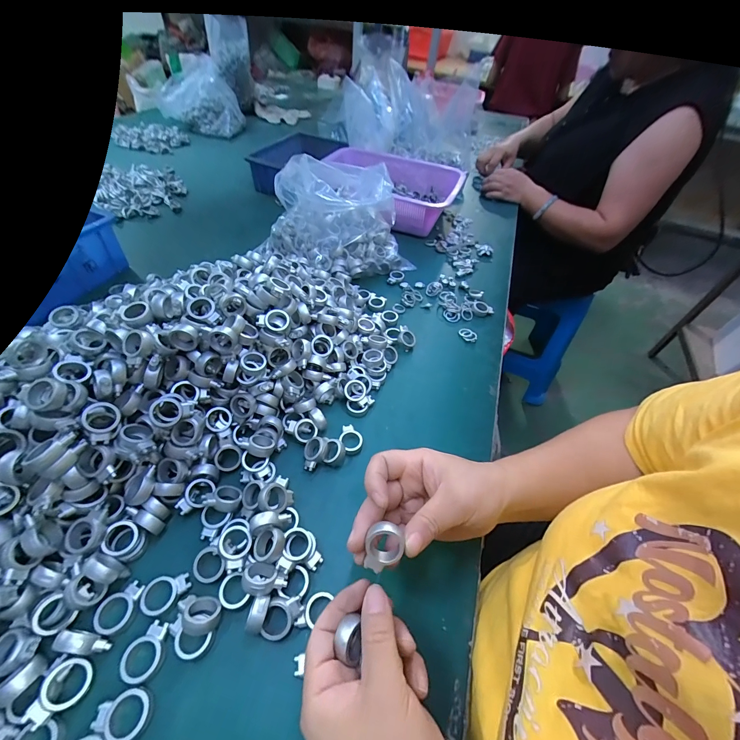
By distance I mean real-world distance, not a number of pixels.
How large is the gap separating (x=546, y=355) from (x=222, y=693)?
122.5cm

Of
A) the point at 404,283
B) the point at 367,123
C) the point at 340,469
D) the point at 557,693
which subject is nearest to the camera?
the point at 557,693

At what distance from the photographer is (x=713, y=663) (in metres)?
0.127

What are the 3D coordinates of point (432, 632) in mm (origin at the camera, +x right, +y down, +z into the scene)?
(50, 209, 260)

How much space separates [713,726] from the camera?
113 millimetres

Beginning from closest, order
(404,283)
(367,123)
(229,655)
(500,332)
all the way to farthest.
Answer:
(229,655) → (500,332) → (404,283) → (367,123)

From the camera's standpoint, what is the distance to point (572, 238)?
72.1 cm

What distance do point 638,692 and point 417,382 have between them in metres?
0.319

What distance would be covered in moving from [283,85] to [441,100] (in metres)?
0.887

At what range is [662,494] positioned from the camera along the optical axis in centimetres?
18.3

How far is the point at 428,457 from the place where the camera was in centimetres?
26.5

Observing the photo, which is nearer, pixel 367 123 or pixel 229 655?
pixel 229 655

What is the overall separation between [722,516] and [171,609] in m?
0.352

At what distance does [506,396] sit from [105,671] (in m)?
1.257

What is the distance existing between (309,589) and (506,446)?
1130 mm

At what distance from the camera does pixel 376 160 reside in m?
0.761

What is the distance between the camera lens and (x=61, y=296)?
45.8cm

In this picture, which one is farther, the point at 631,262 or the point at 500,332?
the point at 631,262

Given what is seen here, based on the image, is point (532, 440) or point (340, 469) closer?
point (340, 469)

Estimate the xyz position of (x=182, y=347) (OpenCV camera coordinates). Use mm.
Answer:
(-183, -22, 321)

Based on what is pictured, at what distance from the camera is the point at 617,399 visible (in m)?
1.354

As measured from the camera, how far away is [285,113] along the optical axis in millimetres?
1167

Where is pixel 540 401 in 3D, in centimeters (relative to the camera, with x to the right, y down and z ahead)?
(65.4, 12.0, 125.2)
